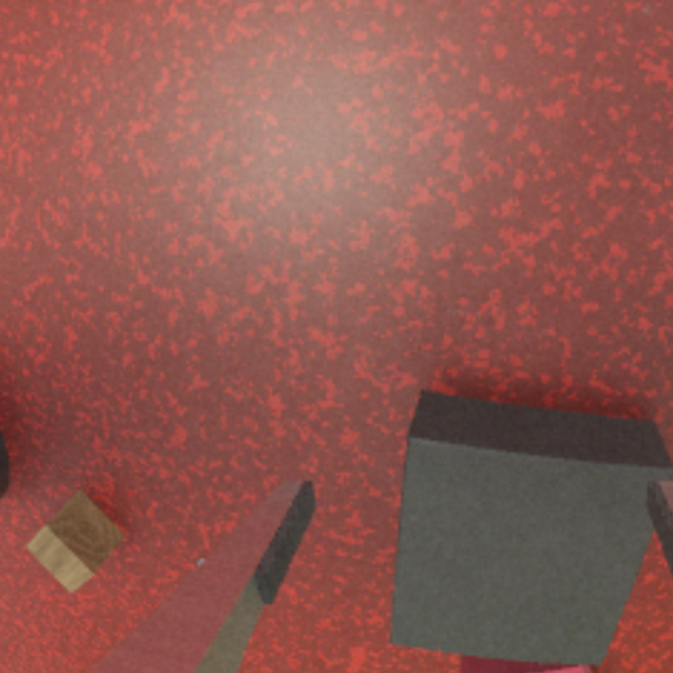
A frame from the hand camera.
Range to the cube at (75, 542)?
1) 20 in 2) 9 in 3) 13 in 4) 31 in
2)
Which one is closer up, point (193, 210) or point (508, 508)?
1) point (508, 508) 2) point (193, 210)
1)
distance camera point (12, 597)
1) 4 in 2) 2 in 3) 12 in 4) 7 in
3)
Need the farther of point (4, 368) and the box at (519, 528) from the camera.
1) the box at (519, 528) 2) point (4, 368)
2)
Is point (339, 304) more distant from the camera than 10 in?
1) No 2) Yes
1)
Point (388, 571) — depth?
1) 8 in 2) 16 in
1)
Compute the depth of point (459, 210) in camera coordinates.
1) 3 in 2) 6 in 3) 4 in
2)
